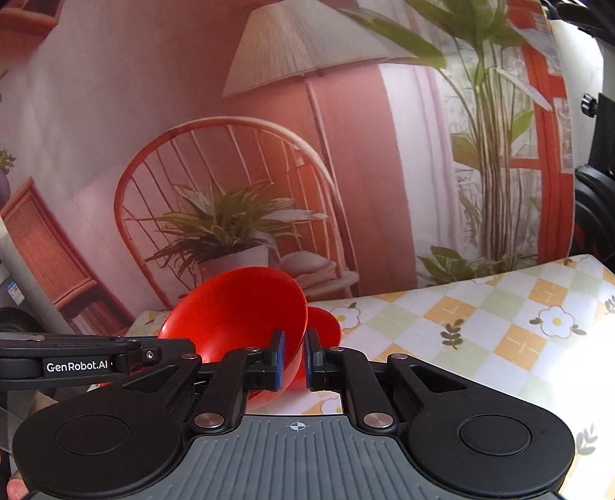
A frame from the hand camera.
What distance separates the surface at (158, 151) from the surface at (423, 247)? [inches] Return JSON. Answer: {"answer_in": 19}
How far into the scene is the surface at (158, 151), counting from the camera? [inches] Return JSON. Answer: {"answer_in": 16}
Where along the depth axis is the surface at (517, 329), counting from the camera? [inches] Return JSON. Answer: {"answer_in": 11}
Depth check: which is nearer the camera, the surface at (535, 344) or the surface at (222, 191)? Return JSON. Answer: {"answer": "surface at (535, 344)"}
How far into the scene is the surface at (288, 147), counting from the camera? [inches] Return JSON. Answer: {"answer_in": 16}
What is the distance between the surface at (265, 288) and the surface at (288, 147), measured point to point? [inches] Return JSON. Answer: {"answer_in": 12}
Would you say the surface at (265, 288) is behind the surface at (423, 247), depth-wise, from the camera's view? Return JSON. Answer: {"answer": false}
